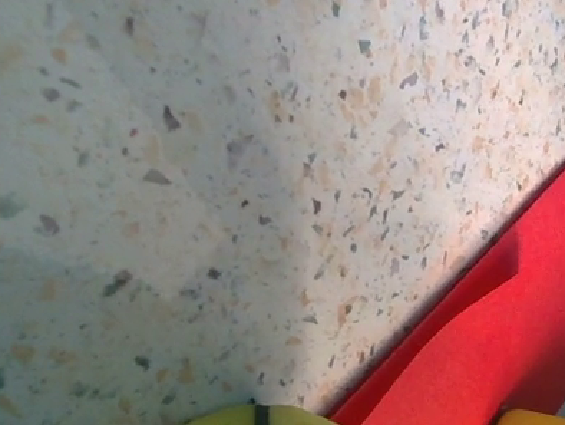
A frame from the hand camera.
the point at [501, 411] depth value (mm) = 162
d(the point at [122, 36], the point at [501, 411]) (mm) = 149
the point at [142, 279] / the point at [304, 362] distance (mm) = 39
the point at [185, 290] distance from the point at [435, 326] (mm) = 67
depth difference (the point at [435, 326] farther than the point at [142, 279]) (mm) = 51
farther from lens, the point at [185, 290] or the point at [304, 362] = point at [304, 362]
